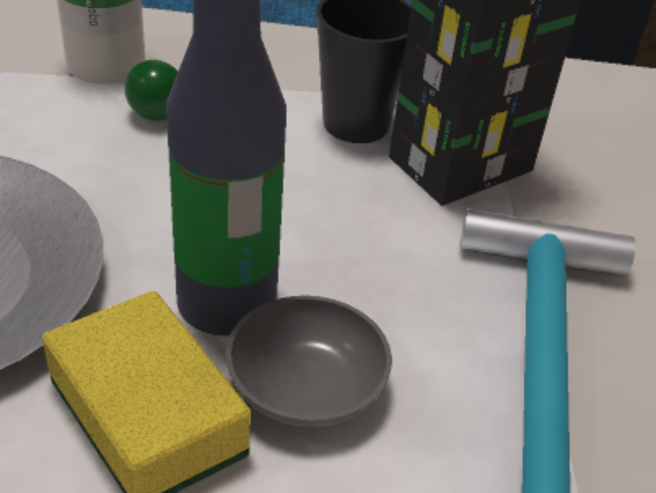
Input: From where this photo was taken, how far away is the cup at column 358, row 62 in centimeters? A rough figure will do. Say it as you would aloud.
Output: Sixty-six centimetres
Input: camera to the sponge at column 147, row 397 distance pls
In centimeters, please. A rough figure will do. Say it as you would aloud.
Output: Forty-eight centimetres
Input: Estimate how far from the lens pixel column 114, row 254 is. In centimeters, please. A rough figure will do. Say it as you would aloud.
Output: Sixty-one centimetres
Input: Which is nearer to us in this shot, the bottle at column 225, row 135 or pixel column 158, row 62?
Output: The bottle at column 225, row 135
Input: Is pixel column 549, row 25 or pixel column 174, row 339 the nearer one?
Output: Pixel column 174, row 339
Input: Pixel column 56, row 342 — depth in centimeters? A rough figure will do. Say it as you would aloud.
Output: Fifty centimetres
